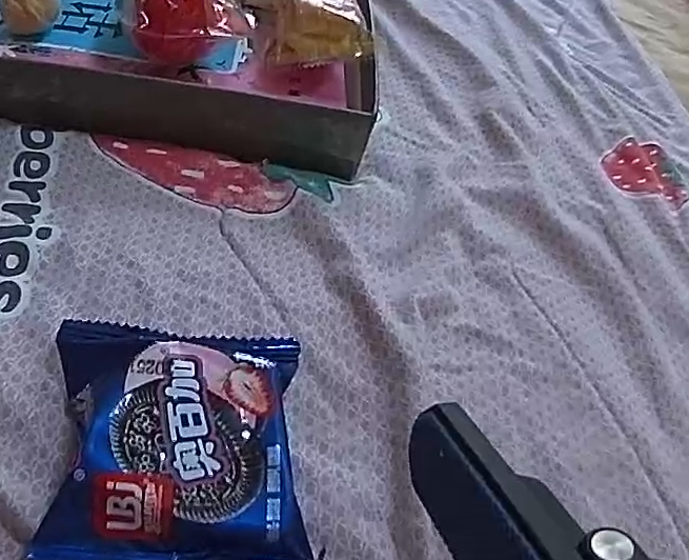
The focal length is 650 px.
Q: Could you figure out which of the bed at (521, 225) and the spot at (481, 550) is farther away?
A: bed at (521, 225)
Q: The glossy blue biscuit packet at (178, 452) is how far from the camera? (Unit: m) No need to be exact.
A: 0.15
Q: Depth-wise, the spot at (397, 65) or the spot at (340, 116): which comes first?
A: spot at (340, 116)
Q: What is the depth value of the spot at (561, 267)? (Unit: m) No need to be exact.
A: 0.28
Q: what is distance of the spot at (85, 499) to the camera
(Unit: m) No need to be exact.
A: 0.14
